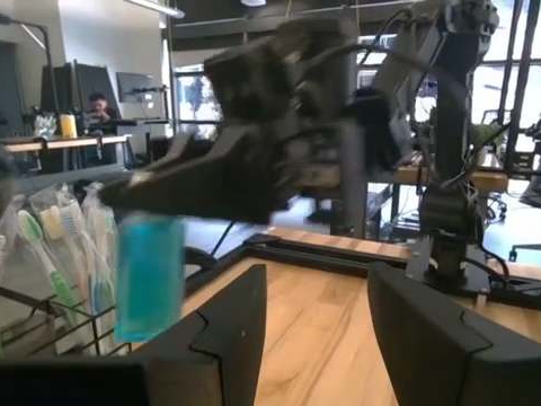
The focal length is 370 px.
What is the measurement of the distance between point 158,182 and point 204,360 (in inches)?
5.56

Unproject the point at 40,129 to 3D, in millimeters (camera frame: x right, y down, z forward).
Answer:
(-1977, -634, 3214)

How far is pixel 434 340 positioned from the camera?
0.218 feet

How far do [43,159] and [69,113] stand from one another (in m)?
0.484

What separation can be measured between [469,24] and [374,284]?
1.466 ft

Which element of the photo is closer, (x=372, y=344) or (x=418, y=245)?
(x=372, y=344)

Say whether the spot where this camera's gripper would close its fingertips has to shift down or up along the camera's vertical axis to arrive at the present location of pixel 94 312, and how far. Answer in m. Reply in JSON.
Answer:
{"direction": "down", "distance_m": 0.077}

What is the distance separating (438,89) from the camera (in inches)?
19.09

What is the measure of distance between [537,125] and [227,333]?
2.583 metres

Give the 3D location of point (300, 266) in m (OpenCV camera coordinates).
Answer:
(0.056, 0.118, 0.677)

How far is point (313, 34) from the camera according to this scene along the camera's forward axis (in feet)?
0.861

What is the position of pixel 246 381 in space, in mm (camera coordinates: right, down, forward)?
(-5, 37, 75)

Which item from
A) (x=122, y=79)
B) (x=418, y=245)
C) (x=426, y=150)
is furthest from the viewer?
(x=122, y=79)

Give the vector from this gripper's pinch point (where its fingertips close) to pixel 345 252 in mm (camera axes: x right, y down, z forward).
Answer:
(130, 74, 588)

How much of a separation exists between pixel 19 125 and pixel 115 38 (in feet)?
6.140

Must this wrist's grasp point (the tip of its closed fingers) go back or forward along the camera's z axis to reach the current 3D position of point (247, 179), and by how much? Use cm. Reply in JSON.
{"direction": "forward", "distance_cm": 9.9}

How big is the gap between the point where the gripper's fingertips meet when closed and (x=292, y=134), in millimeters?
116

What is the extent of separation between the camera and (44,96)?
3.654 m

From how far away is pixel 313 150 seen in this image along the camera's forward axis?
206mm

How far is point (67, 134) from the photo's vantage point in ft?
10.464

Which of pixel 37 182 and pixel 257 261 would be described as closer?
pixel 257 261

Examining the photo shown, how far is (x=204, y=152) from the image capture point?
233 millimetres

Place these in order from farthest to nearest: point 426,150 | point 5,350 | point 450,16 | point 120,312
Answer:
point 426,150
point 450,16
point 5,350
point 120,312

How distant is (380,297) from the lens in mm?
92

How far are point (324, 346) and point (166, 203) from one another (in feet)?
1.091

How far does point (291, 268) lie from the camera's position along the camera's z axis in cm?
66.6
